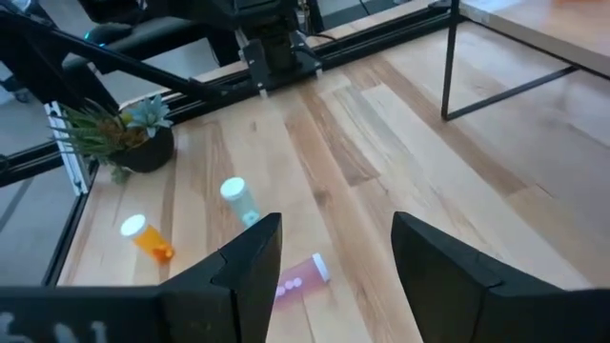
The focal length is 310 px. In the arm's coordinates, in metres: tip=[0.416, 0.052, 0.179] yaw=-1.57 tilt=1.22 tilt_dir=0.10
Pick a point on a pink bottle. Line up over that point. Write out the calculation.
Pink bottle: at (297, 279)
Where the gripper would land: below the image
Gap right in the image ≈ -0.070 m
Gap up in the image ≈ 0.082 m
Image right, in the arm's axes = (cos(yaw), sin(yaw)) = (cos(-1.57), sin(-1.57)) = (0.001, -1.000)
Image up, in the arm's axes = (-sin(yaw), cos(yaw)) = (1.000, 0.001)
Move = gap right × image right + gap up × image up = -0.070 × (0.001, -1.000) + 0.082 × (1.000, 0.001) = (0.082, 0.070) m
New position = tip + move = (0.416, 0.052) + (0.082, 0.070) = (0.498, 0.122) m
Length of the move = √(0.082² + 0.070²) = 0.108 m
Lined up before the move (within 0.02 m)? 0.108 ≥ 0.02, so no
